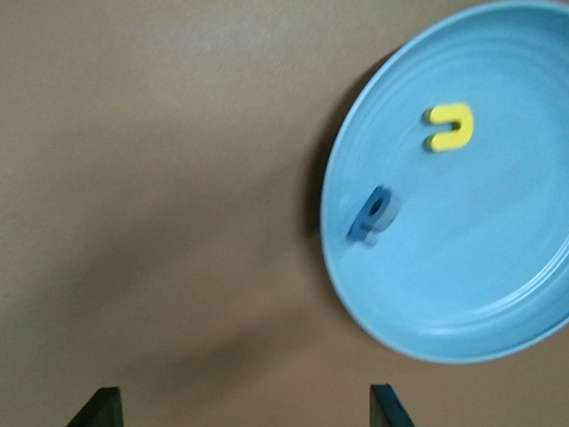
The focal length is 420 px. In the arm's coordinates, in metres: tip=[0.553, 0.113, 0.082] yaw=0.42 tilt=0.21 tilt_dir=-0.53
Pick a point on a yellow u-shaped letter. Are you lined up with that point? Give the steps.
Yellow u-shaped letter: at (466, 126)
Where the gripper would land: (236, 299)
Error right in the picture: about 0.127 m
Error up in the picture: about 0.096 m
Picture right, in the arm's axes = (cos(yaw), sin(yaw)) = (cos(0.42), sin(0.42)) = (0.913, 0.408)
Picture up, in the arm's axes = (-sin(yaw), cos(yaw)) = (-0.408, 0.913)
Move = error right * picture right + error up * picture up = 0.127 * (0.913, 0.408) + 0.096 * (-0.408, 0.913) = (0.077, 0.139) m
New position = tip + move = (0.553, 0.113) + (0.077, 0.139) = (0.630, 0.252) m
Length of the move = sqrt(0.077^2 + 0.139^2) = 0.159 m
Lined up (within 0.02 m)? 0.159 >= 0.02, so no
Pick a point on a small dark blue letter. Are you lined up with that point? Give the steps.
Small dark blue letter: at (372, 216)
Where the gripper would land: (236, 299)
Error right in the picture: about 0.073 m
Error up in the picture: about 0.051 m
Picture right, in the arm's axes = (cos(yaw), sin(yaw)) = (cos(0.42), sin(0.42)) = (0.913, 0.408)
Picture up, in the arm's axes = (-sin(yaw), cos(yaw)) = (-0.408, 0.913)
Move = error right * picture right + error up * picture up = 0.073 * (0.913, 0.408) + 0.051 * (-0.408, 0.913) = (0.046, 0.076) m
New position = tip + move = (0.553, 0.113) + (0.046, 0.076) = (0.599, 0.189) m
Length of the move = sqrt(0.046^2 + 0.076^2) = 0.089 m
Lined up (within 0.02 m)? 0.089 >= 0.02, so no
